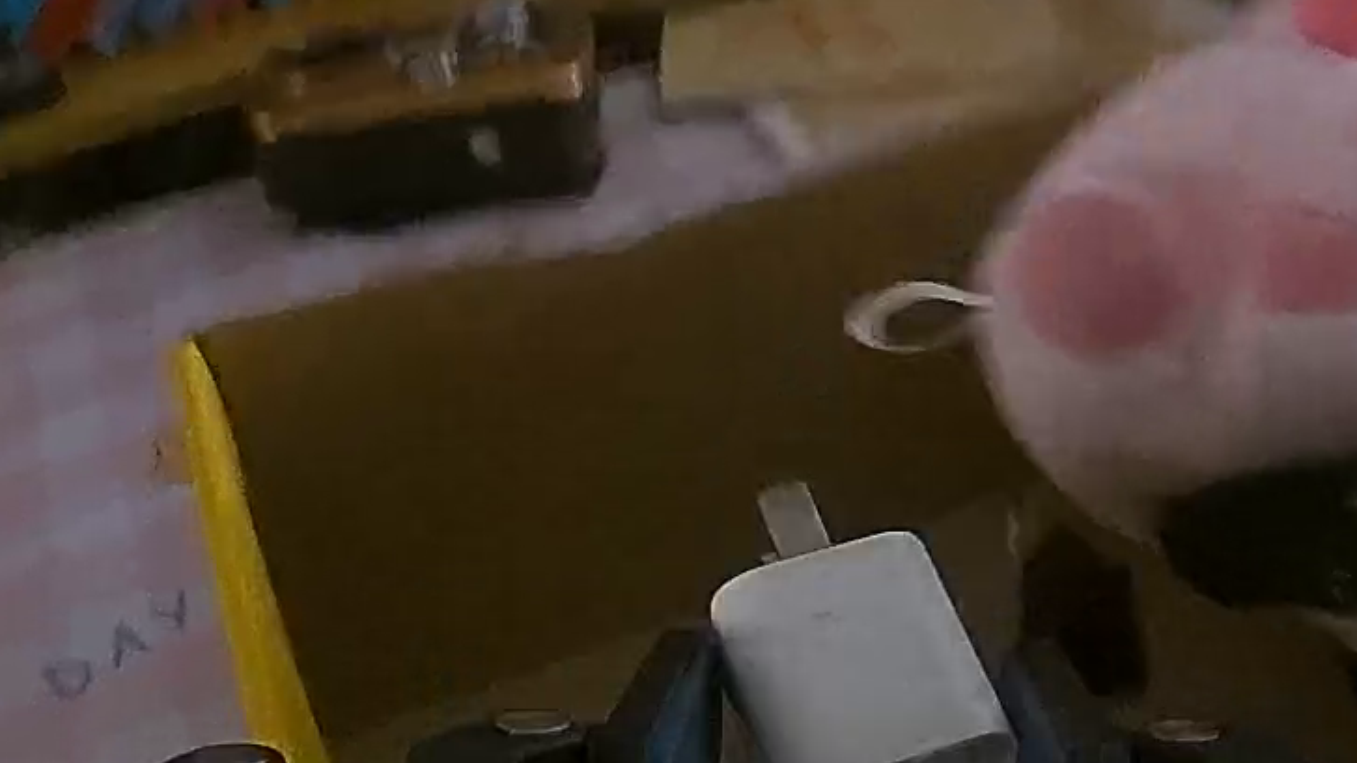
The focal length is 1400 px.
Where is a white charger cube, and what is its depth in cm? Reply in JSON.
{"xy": [867, 700], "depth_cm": 13.5}
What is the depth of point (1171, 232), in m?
0.17
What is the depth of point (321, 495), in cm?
27.5
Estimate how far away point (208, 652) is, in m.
0.34
